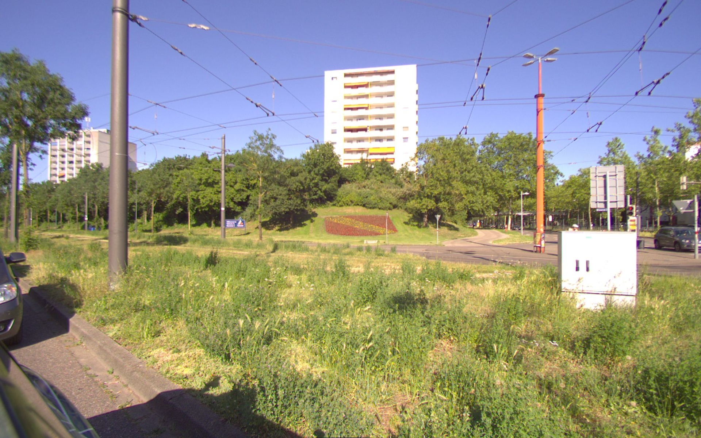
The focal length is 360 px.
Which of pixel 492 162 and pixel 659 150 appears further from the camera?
pixel 492 162

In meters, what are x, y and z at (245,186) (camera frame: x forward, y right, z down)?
(55.74, -15.22, -4.67)

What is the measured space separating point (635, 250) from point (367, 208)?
47489 millimetres

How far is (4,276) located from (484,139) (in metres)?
80.2

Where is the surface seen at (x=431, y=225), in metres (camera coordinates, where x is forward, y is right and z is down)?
(49.75, 11.82, 1.04)

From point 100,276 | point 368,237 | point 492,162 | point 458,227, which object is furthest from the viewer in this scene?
point 492,162

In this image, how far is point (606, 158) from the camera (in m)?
53.5

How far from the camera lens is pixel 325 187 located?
173 feet

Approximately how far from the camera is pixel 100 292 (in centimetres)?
641

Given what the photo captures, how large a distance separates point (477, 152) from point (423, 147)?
32264 millimetres

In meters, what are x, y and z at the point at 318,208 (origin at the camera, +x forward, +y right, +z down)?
(54.30, -3.94, -1.32)

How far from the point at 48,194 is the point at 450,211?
249 ft

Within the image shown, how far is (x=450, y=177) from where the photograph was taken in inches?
1917

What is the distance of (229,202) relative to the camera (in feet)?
176

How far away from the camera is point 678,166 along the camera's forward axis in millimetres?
37363

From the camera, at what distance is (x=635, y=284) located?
6231 mm

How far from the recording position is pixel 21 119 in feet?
50.0

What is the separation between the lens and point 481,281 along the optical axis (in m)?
9.45

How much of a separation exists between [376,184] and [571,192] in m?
47.0

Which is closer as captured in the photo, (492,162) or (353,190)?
(353,190)

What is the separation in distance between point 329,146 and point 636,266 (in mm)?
49160

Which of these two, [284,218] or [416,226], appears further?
[284,218]

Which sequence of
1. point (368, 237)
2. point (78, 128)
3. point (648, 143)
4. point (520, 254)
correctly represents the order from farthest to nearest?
point (648, 143), point (368, 237), point (520, 254), point (78, 128)
